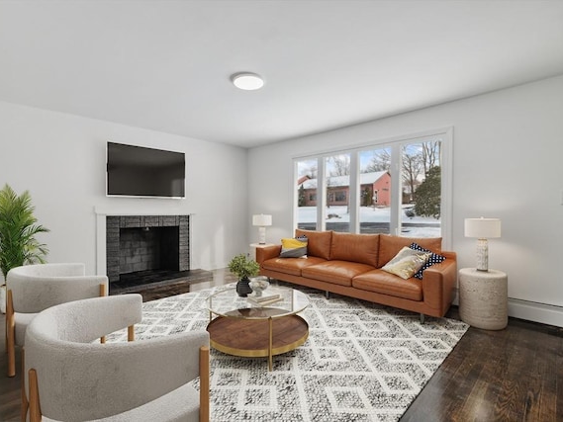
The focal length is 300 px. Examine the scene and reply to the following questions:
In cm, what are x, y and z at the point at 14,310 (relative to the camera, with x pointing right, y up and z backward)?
(-189, -71, -206)

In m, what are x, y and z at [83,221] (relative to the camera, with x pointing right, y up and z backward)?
(-2.91, -0.16, -4.29)

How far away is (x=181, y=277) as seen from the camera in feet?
16.2

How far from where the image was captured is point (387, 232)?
4.49 m

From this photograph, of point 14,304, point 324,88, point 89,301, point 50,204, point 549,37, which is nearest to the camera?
point 89,301

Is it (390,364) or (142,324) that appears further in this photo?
(142,324)

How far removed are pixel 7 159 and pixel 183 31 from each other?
312 centimetres

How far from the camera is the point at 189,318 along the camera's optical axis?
10.3ft

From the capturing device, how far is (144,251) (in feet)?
17.7

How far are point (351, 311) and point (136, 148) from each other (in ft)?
13.4

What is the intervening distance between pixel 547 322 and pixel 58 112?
253 inches

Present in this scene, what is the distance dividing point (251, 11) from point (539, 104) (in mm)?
3169

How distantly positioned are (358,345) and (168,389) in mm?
1987

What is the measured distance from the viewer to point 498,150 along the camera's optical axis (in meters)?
3.51

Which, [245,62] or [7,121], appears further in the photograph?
[7,121]

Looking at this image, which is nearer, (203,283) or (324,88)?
(324,88)

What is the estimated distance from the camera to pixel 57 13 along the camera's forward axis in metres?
2.04

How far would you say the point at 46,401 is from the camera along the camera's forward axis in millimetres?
981

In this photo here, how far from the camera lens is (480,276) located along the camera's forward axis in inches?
122

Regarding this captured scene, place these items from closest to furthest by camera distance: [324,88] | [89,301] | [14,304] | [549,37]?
[89,301] → [14,304] → [549,37] → [324,88]

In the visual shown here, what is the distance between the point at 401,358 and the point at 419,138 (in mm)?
2896

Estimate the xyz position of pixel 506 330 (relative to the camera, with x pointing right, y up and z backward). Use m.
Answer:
(2.23, -1.19, -3.06)

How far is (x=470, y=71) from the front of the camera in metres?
3.03
